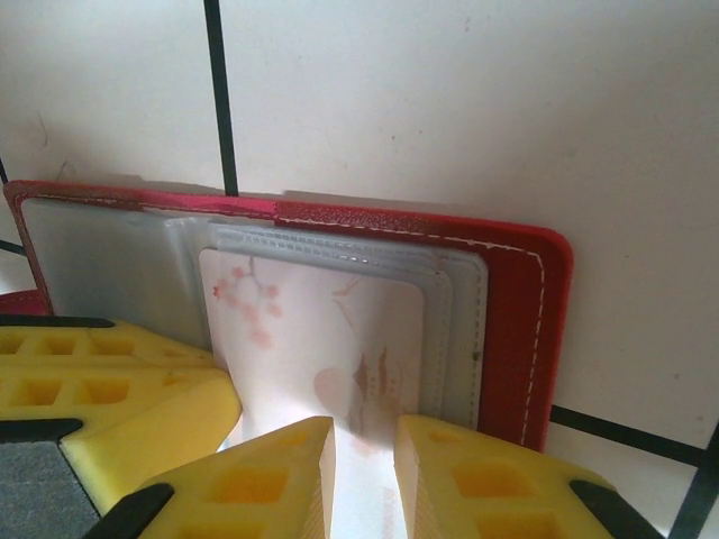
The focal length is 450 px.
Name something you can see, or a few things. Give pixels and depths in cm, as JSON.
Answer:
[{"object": "blossom-printed credit card", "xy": [320, 326], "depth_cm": 9.4}, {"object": "white tiled worktop", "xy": [449, 101], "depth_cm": 7.2}]

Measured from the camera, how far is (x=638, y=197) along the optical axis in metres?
0.06

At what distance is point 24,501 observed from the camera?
8.1 cm

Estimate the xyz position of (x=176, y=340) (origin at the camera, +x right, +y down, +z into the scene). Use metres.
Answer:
(-0.050, 0.018, 0.123)

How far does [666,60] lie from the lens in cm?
5.7

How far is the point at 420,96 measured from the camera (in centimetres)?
7.4

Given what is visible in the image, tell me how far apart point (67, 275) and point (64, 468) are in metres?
0.08

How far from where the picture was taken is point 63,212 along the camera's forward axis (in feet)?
0.42

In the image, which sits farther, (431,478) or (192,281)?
(192,281)

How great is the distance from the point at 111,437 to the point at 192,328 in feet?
0.12

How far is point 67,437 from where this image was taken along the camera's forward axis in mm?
81

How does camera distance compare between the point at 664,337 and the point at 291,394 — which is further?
the point at 291,394

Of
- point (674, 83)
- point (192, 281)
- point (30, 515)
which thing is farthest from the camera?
point (192, 281)

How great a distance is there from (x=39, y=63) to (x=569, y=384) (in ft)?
0.49

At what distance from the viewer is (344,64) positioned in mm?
78

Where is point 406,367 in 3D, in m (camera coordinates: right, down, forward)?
(0.009, 0.019, 0.088)

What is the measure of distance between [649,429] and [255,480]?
6.7cm

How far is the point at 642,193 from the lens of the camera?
6.4cm
